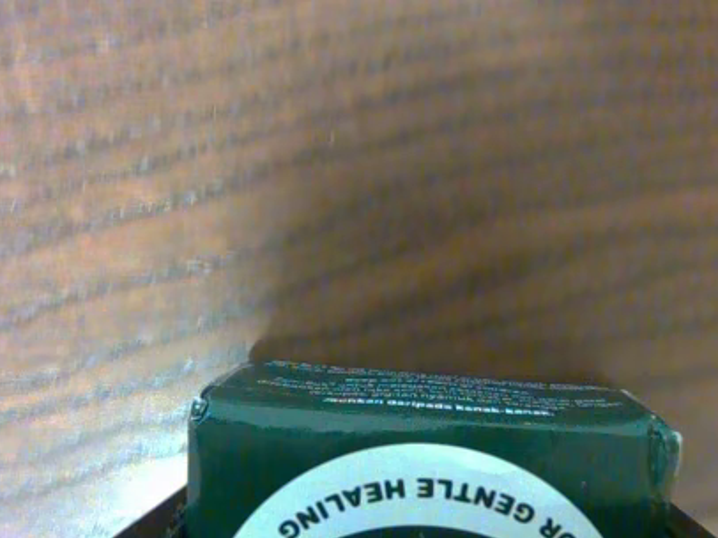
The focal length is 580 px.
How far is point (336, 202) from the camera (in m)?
0.092
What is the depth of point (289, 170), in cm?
9.2
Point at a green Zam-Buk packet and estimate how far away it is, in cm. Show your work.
Pixel: (427, 505)
Opposite edges: (190, 499), (667, 499)
Size in pixels = 667 − 190 = 477 px
True size ≈ 5.9 cm
Distance from the camera = focal length × true size / size in pixels = 580 × 5.9 / 477 = 7.2 cm
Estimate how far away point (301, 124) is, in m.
0.091
